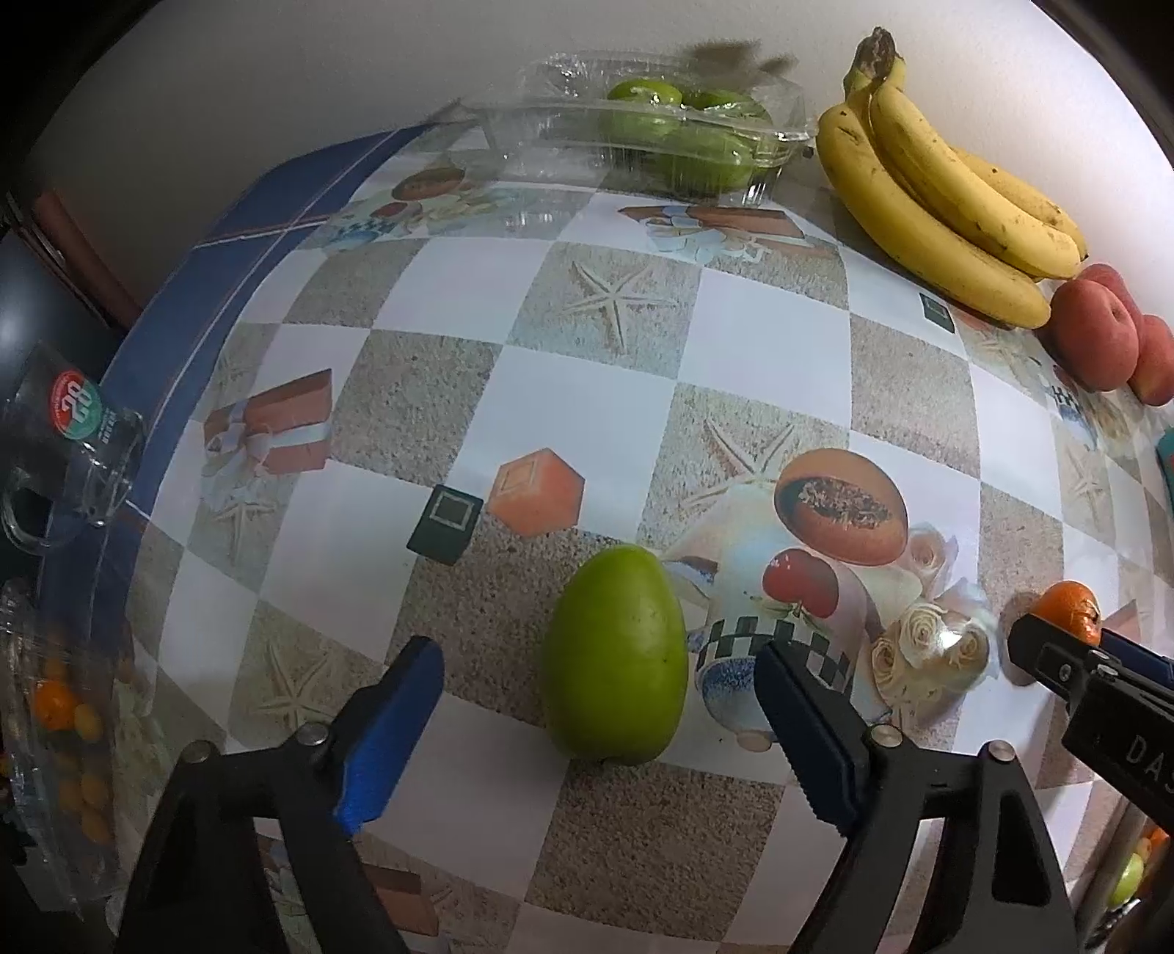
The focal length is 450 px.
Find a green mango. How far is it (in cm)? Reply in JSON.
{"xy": [615, 657], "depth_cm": 9.7}
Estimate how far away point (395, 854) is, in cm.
10.9
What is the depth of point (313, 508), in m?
0.150
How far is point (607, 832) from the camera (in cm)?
11.1
